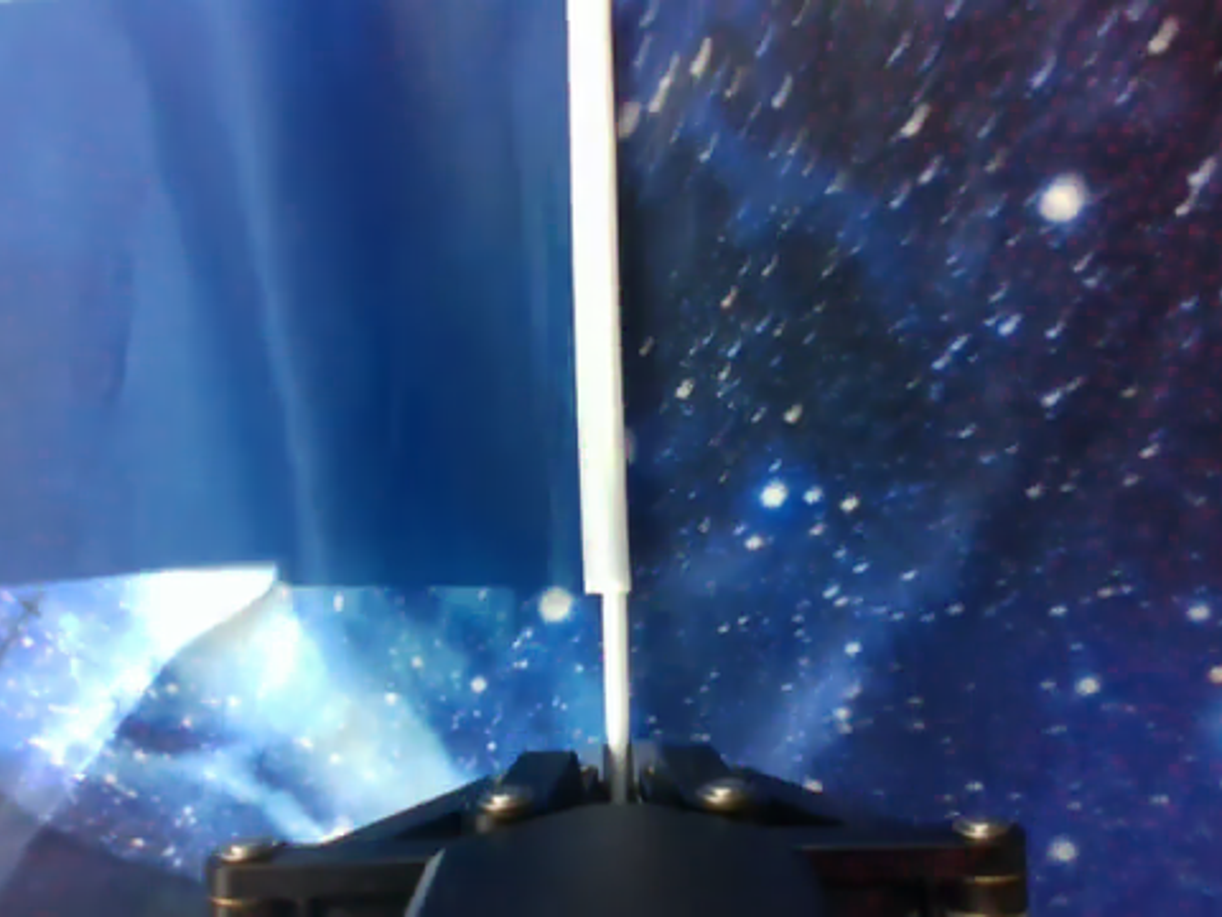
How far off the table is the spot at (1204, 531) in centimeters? 0.0
